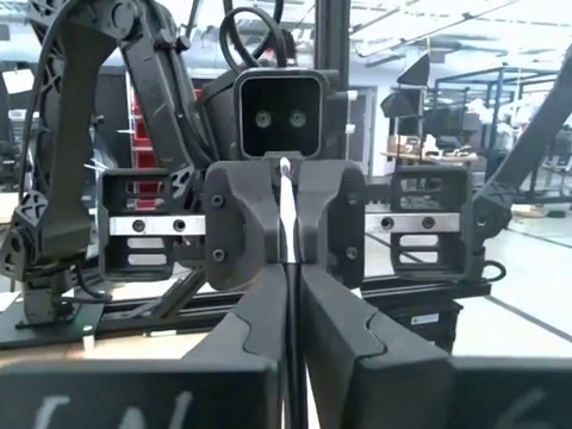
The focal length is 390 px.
Which of the two, the surface at column 154, row 327 or the surface at column 140, row 247, is further from the camera?
[A] the surface at column 140, row 247
[B] the surface at column 154, row 327
Answer: B
What's the straight distance from the surface at column 502, row 306 over to the surface at column 154, row 327?
[A] 2620 mm
[B] 1546 mm
Answer: A
From the viewpoint of this shot, is the surface at column 446, row 62 under 8300 mm away?
[A] Yes
[B] No
Answer: A
What's nearer the camera in this picture, the surface at column 502, row 306 or the surface at column 80, row 69?
[A] the surface at column 502, row 306
[B] the surface at column 80, row 69
Answer: B
Compare the surface at column 536, row 123 with the surface at column 390, row 57: which one is closer to the camera?
[A] the surface at column 536, row 123
[B] the surface at column 390, row 57
Answer: A
The surface at column 446, row 62 is how far from the surface at column 80, row 69?
[A] 2886 mm
[B] 8812 mm
[C] 5043 mm
Answer: C
